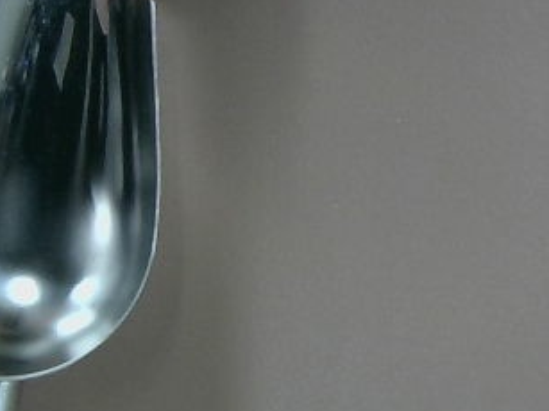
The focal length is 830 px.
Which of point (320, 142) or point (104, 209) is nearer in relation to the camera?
point (104, 209)

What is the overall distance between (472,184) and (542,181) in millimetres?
26

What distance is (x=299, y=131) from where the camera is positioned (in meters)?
0.310

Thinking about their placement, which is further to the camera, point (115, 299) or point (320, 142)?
point (320, 142)

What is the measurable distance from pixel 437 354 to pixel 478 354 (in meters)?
0.016

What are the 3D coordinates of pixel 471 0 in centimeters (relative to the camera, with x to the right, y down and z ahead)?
(7.2, -7.5, 29.6)

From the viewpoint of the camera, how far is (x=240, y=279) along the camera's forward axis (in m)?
0.321

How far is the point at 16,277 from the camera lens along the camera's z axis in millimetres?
285

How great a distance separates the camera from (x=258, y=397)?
327 millimetres

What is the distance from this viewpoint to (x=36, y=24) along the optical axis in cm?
29.3

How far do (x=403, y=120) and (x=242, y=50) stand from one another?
0.065m

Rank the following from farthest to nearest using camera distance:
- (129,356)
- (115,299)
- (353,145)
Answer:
(129,356)
(353,145)
(115,299)

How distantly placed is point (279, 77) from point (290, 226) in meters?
0.056

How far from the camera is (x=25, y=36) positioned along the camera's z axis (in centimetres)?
29.2

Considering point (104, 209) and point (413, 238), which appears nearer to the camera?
point (104, 209)

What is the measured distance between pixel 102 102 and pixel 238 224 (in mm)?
67

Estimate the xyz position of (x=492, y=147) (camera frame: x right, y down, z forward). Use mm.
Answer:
(82, -22, 303)

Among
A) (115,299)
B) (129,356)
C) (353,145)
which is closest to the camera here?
(115,299)

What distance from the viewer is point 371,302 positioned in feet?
1.038

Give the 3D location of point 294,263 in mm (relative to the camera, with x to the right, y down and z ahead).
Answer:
(8, 22, 318)

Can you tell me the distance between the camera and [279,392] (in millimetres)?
326

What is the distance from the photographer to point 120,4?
298 mm

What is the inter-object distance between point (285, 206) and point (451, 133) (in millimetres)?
69
